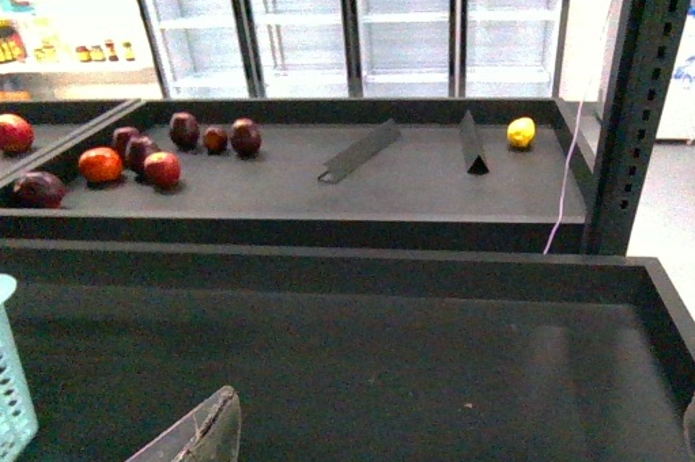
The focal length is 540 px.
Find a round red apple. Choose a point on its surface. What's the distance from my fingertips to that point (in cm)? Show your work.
Where the fingertips would meet: pixel (460, 410), depth ≈ 10.0 cm
Round red apple: pixel (162, 166), depth ≈ 114.5 cm
Ahead = object depth - fingertip depth = 114.5 - 10.0 = 104.5 cm
Right of the fingertips ≈ -55.1 cm
Down from the fingertips ≈ -28.4 cm
Straight-line distance = √(ahead² + right² + down²) = √(104.5² + (-55.1)² + (-28.4)²) = 121.5 cm
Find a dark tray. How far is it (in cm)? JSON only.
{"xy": [410, 385], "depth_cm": 66.9}
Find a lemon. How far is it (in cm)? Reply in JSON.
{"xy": [521, 129], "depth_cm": 130.9}
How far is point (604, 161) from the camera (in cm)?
74.8
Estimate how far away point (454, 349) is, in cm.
72.7
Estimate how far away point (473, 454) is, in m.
0.578
